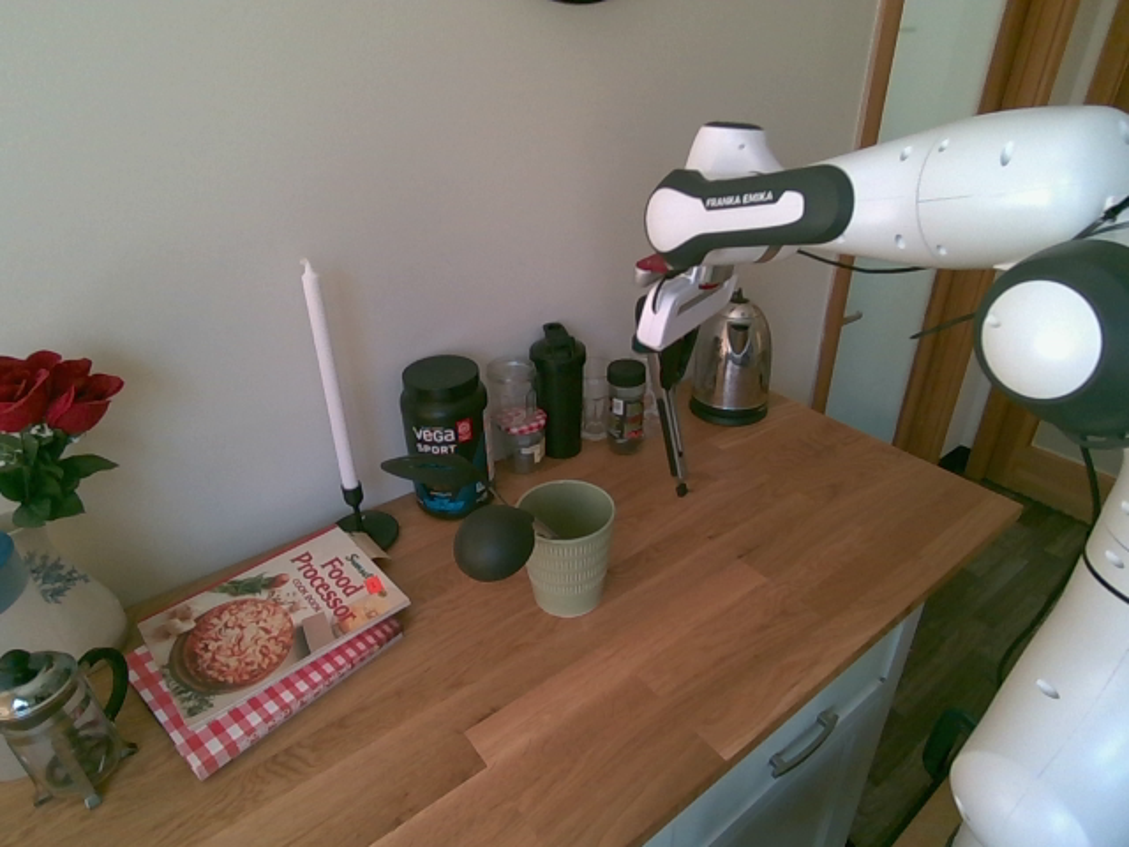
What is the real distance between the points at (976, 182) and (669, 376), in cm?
52.6
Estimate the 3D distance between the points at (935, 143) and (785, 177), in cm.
11.7
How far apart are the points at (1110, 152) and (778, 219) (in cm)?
22.7
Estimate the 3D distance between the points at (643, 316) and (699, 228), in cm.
18.8
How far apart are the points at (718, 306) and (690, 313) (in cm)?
8.9
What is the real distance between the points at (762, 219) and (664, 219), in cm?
12.6
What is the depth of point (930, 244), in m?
0.512
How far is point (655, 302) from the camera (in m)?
0.827
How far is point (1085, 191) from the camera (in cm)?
42.8
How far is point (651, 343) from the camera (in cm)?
85.7
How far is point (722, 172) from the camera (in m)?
0.777
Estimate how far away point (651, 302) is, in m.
0.839
